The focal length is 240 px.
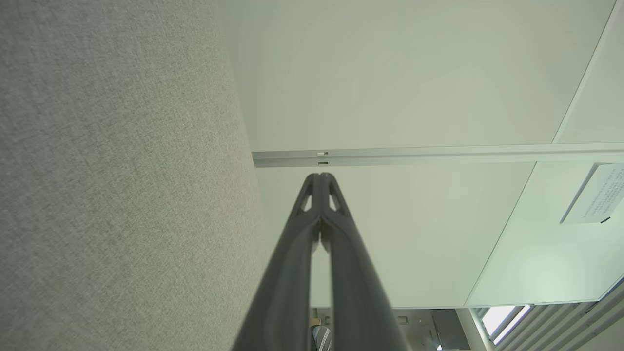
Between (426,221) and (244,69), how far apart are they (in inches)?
31.47

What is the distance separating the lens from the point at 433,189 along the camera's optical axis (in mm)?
801

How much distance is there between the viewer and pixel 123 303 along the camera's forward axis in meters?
0.15

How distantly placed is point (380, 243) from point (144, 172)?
93.0cm

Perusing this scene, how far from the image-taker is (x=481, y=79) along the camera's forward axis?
62.2 cm

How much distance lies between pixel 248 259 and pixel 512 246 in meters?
1.09

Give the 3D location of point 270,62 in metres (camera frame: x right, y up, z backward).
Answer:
(-0.108, 0.274, -0.607)

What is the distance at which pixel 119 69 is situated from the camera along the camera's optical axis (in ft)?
0.51

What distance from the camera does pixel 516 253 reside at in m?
0.96

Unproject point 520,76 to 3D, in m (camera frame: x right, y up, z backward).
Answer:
(0.561, 0.248, -0.616)

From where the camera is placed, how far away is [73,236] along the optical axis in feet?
0.41

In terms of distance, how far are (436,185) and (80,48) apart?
2.846ft

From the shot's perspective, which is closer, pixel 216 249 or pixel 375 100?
pixel 216 249

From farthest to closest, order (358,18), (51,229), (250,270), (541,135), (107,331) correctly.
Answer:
1. (541,135)
2. (358,18)
3. (250,270)
4. (107,331)
5. (51,229)

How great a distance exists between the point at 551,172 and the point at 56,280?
1.14m

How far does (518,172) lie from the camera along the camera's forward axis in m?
0.76

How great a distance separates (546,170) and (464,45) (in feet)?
1.78

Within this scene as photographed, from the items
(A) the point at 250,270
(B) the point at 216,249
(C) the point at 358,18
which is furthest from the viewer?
(C) the point at 358,18

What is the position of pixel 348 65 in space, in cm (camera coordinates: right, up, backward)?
(9.2, 26.2, -60.1)

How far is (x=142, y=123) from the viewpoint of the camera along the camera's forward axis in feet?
0.57

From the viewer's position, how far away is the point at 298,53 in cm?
59.2

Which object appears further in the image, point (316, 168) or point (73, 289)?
point (316, 168)
